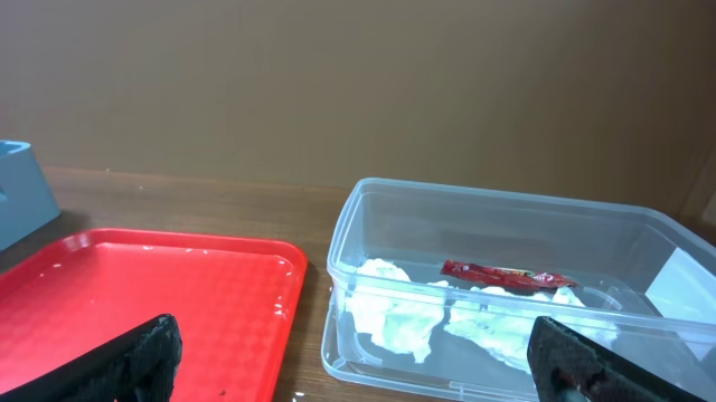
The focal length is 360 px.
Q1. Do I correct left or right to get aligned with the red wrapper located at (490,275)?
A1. Right.

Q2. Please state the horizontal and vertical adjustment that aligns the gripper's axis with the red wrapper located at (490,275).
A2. Right 14.4 centimeters, down 16.4 centimeters.

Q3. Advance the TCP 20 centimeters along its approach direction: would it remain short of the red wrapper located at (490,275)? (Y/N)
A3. Y.

